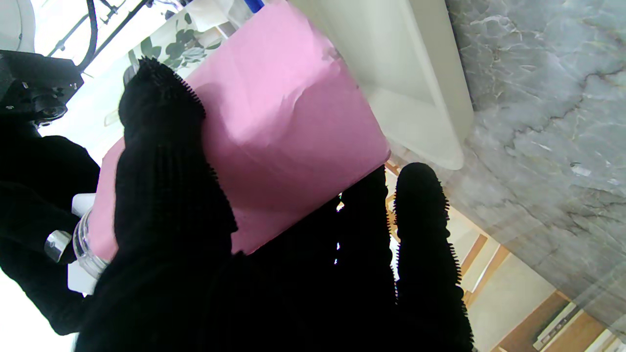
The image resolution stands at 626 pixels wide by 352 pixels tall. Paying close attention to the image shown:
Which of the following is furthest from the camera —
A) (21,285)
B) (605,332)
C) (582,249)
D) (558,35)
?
(605,332)

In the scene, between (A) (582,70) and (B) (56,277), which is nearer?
(A) (582,70)

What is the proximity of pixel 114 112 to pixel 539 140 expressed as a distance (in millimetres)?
1157

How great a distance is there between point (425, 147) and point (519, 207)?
0.13 m

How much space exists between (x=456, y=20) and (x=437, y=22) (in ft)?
0.10

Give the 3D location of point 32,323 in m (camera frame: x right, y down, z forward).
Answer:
(-0.599, 0.316, 0.571)

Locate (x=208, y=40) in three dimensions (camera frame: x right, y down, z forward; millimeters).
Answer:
(-358, -508, 975)

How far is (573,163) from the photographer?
0.18m

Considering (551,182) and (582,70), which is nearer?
(582,70)

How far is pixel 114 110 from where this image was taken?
0.95 metres

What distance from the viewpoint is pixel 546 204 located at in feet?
0.77

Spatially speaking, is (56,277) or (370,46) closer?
(56,277)

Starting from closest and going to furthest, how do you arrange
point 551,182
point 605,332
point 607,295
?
point 551,182, point 607,295, point 605,332

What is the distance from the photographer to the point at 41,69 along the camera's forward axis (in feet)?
0.52

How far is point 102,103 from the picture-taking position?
98.7 cm

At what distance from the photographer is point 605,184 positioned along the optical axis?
169 mm

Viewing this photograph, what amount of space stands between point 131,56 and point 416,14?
1.19 m

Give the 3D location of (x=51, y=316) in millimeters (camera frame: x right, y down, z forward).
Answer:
(-166, 89, 171)

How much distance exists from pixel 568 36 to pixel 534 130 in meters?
0.08

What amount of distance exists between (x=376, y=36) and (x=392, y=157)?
1.024 feet

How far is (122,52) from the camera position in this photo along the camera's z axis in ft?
3.38

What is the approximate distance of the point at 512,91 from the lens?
17.5 cm

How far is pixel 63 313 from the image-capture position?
6.73 inches
